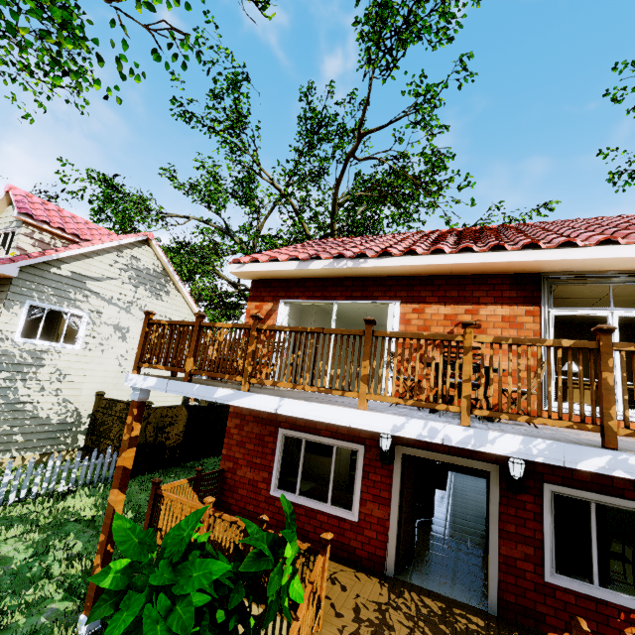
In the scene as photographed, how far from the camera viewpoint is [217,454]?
48.6 feet

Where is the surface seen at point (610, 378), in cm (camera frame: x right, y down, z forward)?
(264, 55, 286)

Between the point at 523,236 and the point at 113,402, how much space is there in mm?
14178

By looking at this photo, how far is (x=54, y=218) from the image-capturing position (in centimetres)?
1175

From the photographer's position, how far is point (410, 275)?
6.80 metres

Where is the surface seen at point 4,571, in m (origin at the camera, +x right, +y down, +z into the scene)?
(-5.55, 4.50, 5.63)

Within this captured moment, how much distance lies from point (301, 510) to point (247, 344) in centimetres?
424

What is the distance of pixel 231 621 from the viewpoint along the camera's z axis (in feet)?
11.5

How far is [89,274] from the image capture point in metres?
12.4

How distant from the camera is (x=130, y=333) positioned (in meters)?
14.0

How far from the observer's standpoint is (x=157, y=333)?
5.41 meters

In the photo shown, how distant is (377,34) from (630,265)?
10568 mm

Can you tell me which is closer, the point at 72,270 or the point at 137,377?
the point at 137,377

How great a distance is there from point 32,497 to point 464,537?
11237 millimetres

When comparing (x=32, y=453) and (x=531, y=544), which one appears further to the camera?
(x=32, y=453)

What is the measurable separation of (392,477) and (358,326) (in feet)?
26.5

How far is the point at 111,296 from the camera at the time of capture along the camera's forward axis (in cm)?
1316

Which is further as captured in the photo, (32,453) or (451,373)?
(32,453)

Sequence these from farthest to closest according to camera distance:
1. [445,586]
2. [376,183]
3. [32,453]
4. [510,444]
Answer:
[376,183]
[32,453]
[445,586]
[510,444]

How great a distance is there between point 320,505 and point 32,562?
560cm

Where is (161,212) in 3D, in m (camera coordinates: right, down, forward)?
(-16.13, -10.81, 32.78)

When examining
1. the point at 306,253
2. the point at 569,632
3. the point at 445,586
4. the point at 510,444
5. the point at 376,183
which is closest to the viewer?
the point at 510,444

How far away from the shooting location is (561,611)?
15.6 feet
